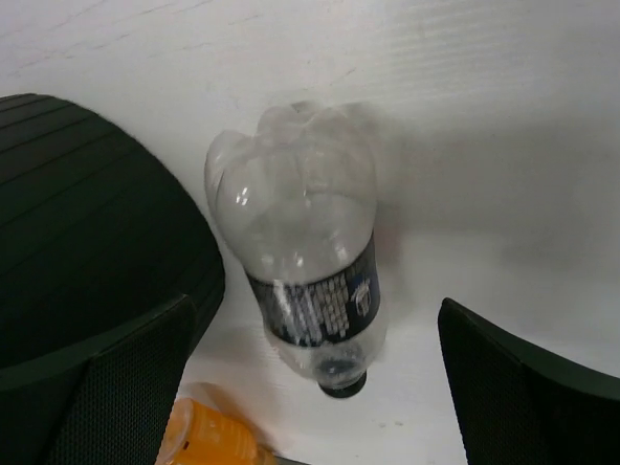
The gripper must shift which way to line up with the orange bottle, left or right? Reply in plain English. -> Relative to the gripper, the orange bottle is on the left.
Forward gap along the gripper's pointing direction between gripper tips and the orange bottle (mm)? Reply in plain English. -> The approach-axis offset between the TCP and the orange bottle is 7 mm.
